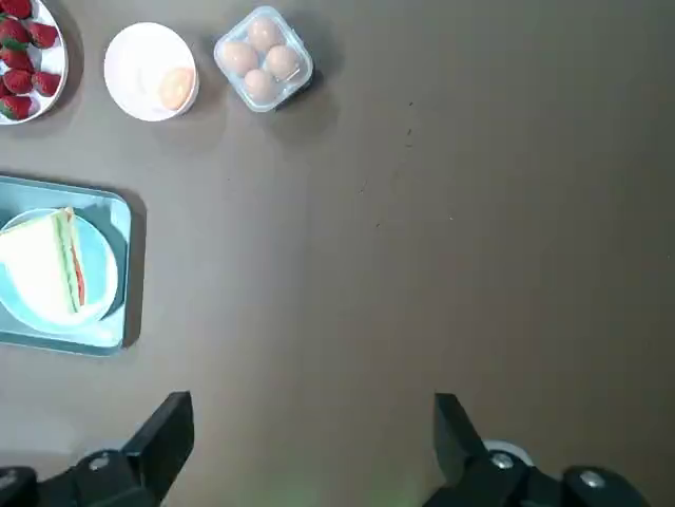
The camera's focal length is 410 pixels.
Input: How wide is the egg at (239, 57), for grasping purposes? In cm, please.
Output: ~4.2 centimetres
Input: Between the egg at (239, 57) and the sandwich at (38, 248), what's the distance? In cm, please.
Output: ~37.4 centimetres
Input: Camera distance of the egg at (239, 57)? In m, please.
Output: ~0.501 metres
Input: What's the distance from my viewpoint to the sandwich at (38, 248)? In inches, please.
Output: ~21.7 inches
